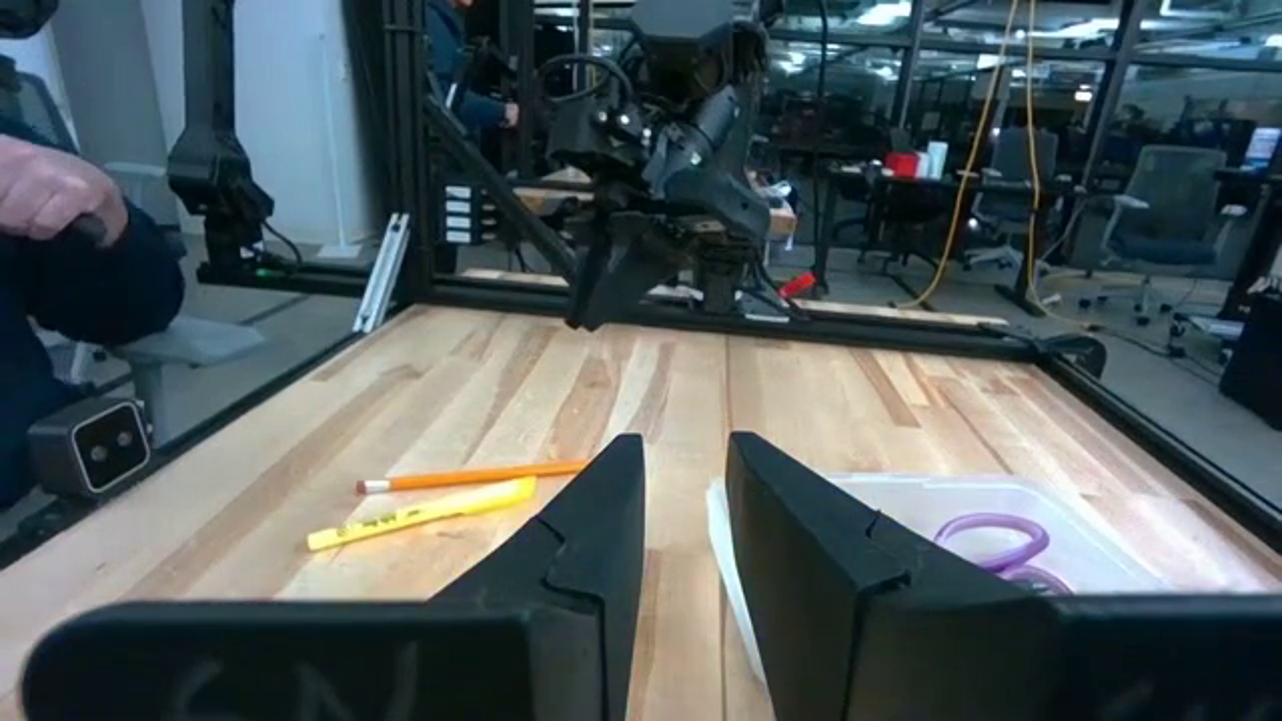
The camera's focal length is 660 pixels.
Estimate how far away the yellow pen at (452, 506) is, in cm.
37.8
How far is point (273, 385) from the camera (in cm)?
54.9
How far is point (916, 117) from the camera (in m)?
3.83
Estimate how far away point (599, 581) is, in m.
0.06
